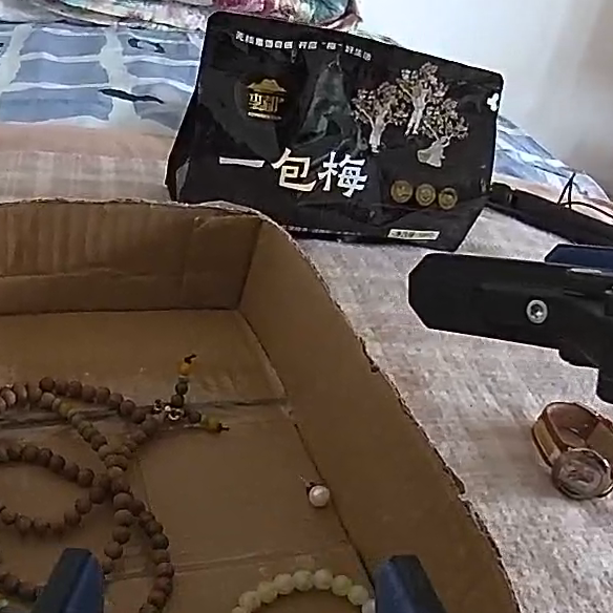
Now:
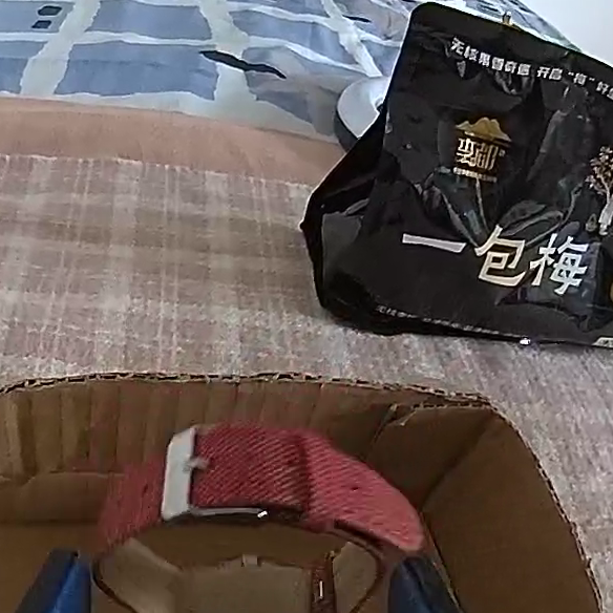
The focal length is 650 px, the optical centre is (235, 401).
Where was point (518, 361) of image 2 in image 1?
[325, 248]
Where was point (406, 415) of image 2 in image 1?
[205, 222]
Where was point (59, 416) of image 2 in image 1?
[4, 229]
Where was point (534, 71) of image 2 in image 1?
[296, 45]
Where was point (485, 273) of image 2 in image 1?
[283, 181]
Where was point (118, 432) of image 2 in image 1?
[37, 242]
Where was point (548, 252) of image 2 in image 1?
[331, 166]
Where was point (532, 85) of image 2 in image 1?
[297, 54]
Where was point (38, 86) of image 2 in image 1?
out of view
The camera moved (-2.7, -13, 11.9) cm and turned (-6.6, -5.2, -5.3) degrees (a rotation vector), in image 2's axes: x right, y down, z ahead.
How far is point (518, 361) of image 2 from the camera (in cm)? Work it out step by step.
Same point in image 1: (325, 248)
Lens distortion: too large to triangulate
Depth ≈ 30.6 cm
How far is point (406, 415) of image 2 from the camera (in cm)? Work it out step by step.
Same point in image 1: (205, 222)
Lens distortion: small
Without the rotation = (205, 222) rotated by (6.6, 5.2, 5.3) degrees = (285, 139)
Disparity in y = 139 − 415 = -276 px
Pixels from centre = 139 − 401 = -262 px
Depth = (focal length × move down − pixels from centre × move ahead) ÷ disparity = (650 × (-13) − (-262) × 11.9) ÷ (-276) = (-8450 − (-3117.8)) ÷ (-276) = -5332.2 ÷ (-276) = 19.3 cm
